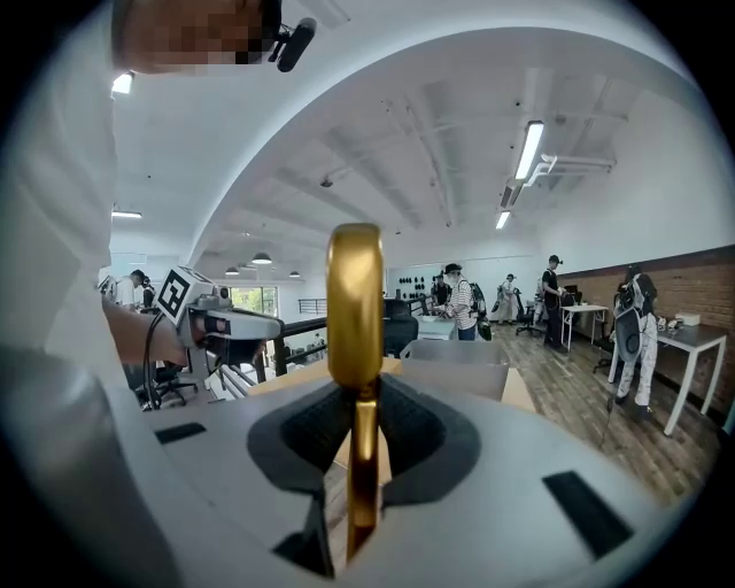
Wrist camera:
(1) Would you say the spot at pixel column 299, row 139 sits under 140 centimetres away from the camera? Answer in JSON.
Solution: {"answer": true}
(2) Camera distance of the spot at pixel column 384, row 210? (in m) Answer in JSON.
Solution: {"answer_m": 5.011}
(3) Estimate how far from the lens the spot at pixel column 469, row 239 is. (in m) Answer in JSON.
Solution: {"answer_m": 5.269}
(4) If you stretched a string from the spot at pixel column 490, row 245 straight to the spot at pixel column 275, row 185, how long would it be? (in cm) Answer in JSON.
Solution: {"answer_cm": 632.8}
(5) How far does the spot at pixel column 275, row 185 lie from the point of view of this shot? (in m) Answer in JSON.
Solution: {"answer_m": 3.241}
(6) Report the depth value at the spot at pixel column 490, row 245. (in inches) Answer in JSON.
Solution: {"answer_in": 189.9}
